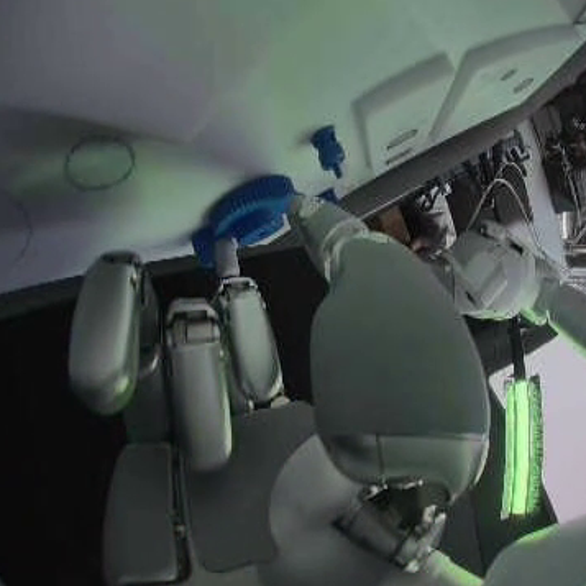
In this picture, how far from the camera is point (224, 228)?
Roughly 13 cm from the viewpoint.
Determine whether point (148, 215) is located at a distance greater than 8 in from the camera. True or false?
false
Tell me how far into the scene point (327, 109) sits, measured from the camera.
Point (327, 109) sits about 9 cm away.
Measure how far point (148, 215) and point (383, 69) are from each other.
About 12 cm.
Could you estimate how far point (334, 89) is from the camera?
I'd say 8 cm.
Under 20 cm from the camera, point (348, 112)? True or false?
true
